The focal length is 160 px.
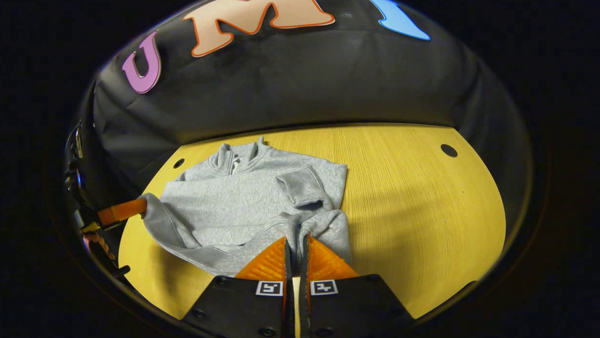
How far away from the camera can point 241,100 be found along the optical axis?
1.170 ft

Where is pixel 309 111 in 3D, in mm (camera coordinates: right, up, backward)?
(24, 164, -367)

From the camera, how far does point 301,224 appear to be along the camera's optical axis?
5.77 inches

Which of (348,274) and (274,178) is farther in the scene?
(274,178)

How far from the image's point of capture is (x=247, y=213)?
229 mm

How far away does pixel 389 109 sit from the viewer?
0.320 meters

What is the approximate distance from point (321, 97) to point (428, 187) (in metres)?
0.314

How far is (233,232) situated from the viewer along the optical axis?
19.6cm

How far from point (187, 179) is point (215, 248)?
24.8 cm

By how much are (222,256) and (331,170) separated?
0.234m

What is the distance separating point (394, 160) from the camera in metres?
0.260

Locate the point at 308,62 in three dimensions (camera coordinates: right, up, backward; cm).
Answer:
(2.0, 27.2, -27.1)

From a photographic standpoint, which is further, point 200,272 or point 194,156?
point 194,156

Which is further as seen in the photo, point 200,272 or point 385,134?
point 385,134

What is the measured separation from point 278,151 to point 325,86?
20.6 centimetres

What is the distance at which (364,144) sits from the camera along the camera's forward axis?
310mm

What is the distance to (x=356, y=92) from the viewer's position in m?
0.309

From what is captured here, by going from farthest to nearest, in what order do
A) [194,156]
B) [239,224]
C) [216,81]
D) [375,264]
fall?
[194,156]
[216,81]
[239,224]
[375,264]

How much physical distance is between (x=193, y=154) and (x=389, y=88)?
61.2 cm

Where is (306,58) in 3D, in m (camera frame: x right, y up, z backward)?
(0.016, 0.281, -0.263)

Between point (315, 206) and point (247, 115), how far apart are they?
0.334m

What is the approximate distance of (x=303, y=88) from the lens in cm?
32.3

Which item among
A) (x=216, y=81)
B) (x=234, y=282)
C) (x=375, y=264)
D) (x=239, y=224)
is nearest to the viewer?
(x=234, y=282)
